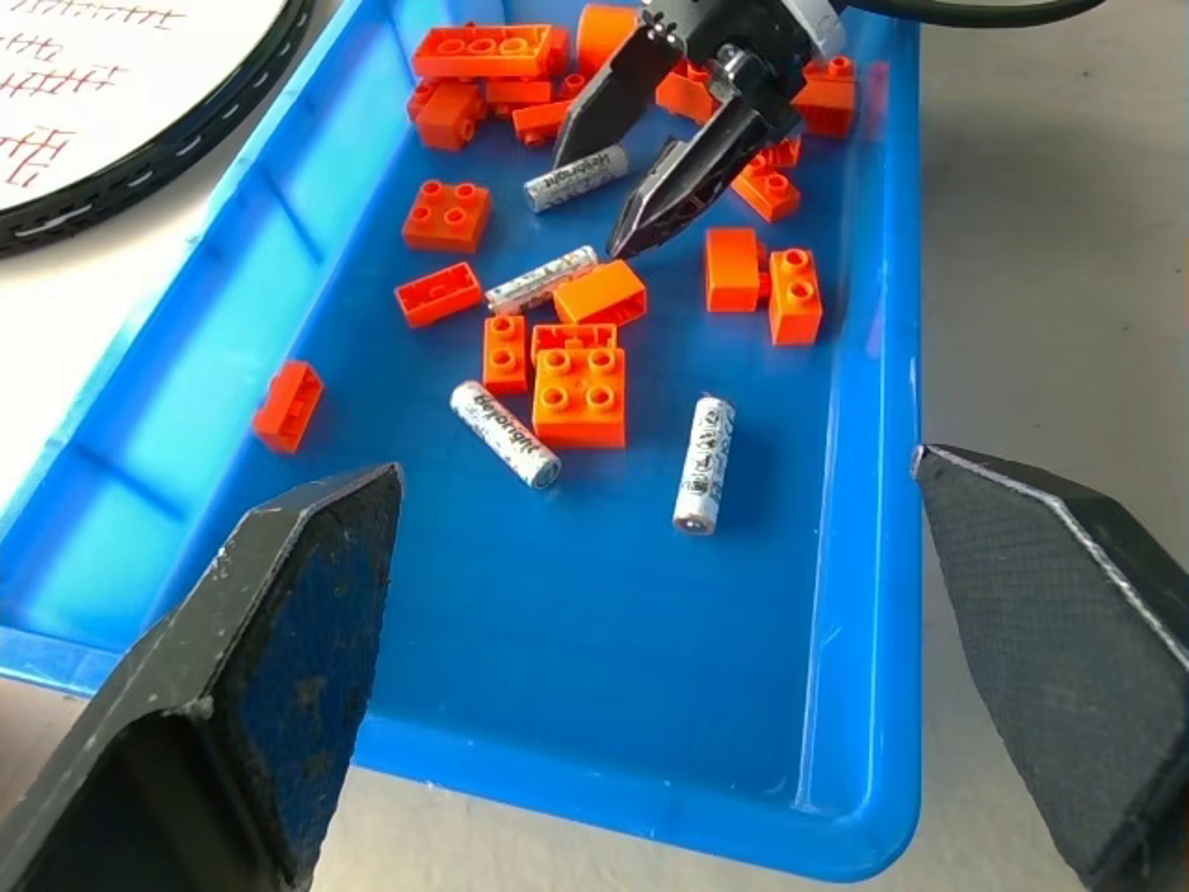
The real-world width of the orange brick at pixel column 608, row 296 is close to 2 cm.
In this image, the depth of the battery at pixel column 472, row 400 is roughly 25 cm.
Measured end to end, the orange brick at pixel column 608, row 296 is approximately 3 cm.
